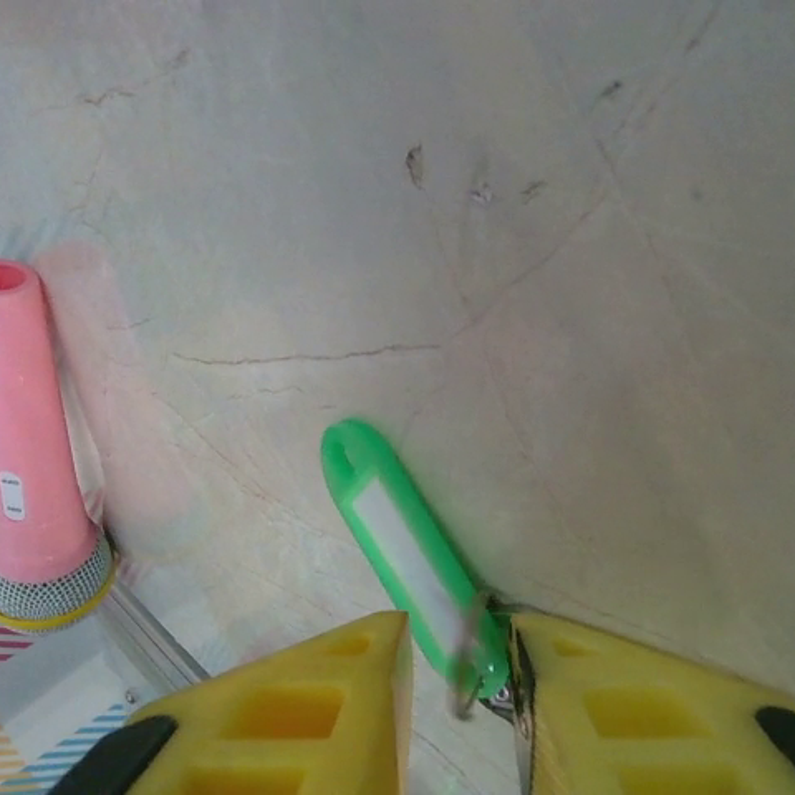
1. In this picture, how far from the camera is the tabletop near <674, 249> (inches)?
2.2 inches
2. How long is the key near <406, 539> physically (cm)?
4.8 centimeters
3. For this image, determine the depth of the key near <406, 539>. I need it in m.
0.098 meters
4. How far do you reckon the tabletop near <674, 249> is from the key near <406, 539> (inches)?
2.4 inches
